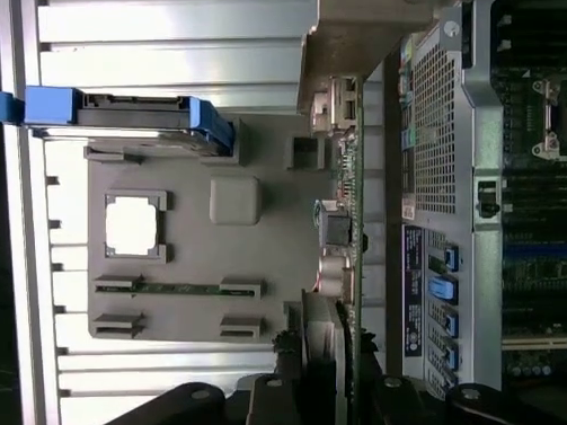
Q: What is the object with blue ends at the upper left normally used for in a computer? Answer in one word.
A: Storage
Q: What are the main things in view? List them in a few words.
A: gripper, circuit board, drive, processor, memory stick, grey holder, computer chassis
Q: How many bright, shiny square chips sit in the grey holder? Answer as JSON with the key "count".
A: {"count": 1}
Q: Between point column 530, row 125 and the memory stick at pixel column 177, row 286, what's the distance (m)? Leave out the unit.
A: 0.341
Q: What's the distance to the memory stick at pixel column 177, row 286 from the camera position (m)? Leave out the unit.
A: 0.399
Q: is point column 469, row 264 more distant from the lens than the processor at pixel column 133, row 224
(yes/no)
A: no
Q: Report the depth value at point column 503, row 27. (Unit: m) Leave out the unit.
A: 0.366
